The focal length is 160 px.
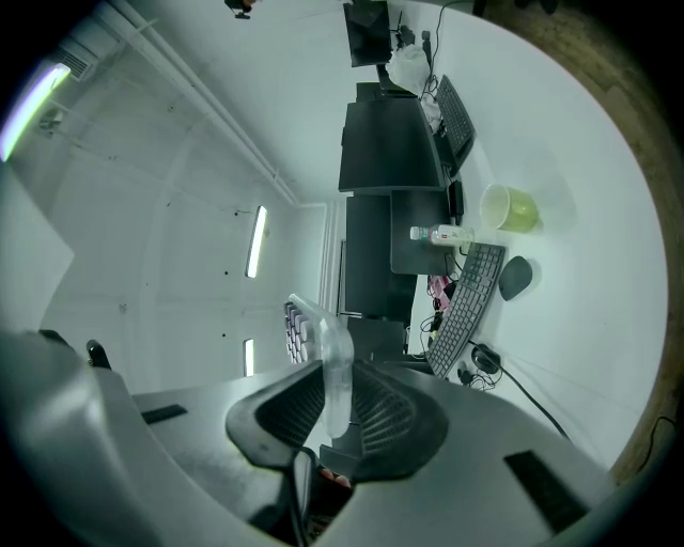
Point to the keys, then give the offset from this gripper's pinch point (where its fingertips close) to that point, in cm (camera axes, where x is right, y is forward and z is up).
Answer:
(293, 321), offset (-3.9, 4.0, 1.5)

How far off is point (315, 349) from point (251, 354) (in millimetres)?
2690

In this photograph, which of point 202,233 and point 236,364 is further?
point 236,364

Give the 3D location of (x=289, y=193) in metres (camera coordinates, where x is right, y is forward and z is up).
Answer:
(-1.096, 2.990, 1.790)

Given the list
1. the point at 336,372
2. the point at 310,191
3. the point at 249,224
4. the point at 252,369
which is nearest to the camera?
the point at 336,372

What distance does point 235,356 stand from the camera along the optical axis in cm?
244.0

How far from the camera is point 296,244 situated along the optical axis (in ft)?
11.241

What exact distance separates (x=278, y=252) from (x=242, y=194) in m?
1.461

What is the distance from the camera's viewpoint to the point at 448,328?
433 mm

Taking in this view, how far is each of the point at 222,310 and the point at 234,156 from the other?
2626mm

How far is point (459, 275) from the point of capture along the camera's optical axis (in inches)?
19.51

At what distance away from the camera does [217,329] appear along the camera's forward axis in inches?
84.49

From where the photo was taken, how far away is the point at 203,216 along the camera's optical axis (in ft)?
5.948

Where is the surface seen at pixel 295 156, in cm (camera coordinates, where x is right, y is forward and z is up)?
(-77.7, 222.7, 206.4)

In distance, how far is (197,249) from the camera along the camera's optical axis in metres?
1.803

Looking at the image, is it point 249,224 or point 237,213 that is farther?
point 249,224

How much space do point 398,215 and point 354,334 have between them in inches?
24.03

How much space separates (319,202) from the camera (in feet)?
11.315
